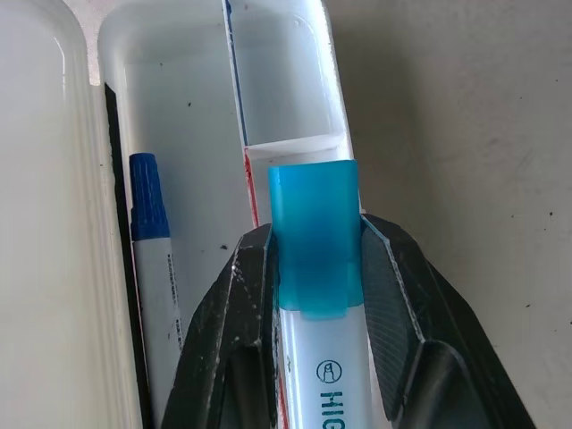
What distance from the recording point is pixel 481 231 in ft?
0.45

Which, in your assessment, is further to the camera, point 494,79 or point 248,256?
point 494,79

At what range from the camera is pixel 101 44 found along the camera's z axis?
131 mm

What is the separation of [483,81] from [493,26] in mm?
26

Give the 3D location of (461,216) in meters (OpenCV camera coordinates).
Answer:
(0.068, 0.001, 0.138)

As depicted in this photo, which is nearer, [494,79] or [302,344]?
[302,344]

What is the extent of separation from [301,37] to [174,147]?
6.5cm

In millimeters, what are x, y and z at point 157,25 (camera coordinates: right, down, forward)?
(-50, -73, 136)

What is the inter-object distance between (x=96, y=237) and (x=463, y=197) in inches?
5.23

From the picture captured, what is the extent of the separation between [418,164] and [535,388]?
0.309ft

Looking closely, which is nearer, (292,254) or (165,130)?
(292,254)

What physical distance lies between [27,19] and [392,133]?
0.13 metres

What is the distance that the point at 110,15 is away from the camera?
5.38 inches

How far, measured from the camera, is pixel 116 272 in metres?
0.11

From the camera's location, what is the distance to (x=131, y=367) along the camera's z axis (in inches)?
4.42

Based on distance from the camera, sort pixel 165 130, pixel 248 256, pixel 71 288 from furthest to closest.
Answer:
pixel 165 130
pixel 71 288
pixel 248 256

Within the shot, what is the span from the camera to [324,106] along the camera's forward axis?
13.5cm

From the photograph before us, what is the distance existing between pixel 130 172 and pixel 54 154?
27mm

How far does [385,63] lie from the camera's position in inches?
5.67

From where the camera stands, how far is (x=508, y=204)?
139 millimetres

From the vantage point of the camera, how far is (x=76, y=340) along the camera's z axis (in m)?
0.10

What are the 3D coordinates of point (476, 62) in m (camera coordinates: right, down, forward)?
(0.079, -0.064, 0.146)

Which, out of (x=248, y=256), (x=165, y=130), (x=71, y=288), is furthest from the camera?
(x=165, y=130)
